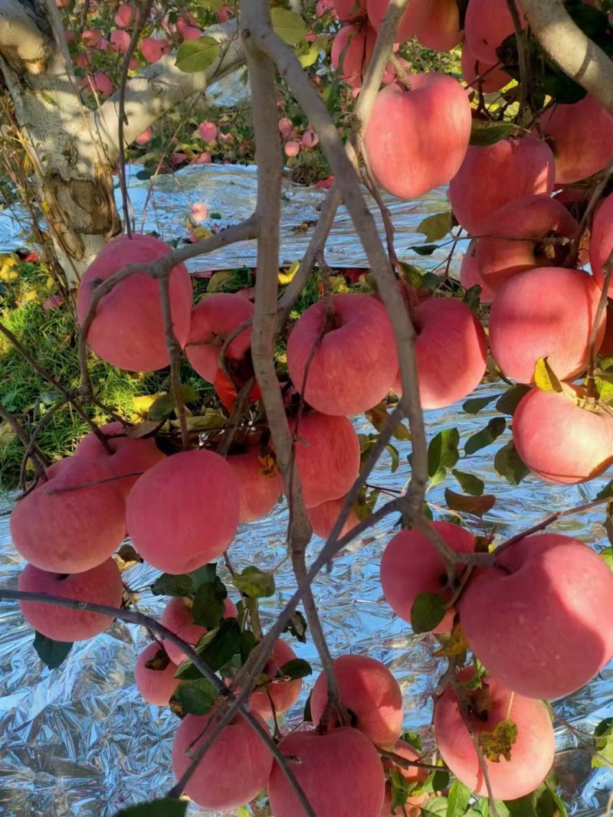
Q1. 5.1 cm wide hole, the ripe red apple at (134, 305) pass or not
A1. nope

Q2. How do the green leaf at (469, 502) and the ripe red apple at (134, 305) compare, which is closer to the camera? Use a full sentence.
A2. Looking at the green leaf at (469, 502) and the ripe red apple at (134, 305), the camera sits closer to the ripe red apple.

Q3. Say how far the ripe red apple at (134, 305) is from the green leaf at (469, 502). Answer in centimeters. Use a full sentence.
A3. The estimated distance from the green leaf at (469, 502) to the ripe red apple at (134, 305) is 31.4 cm.

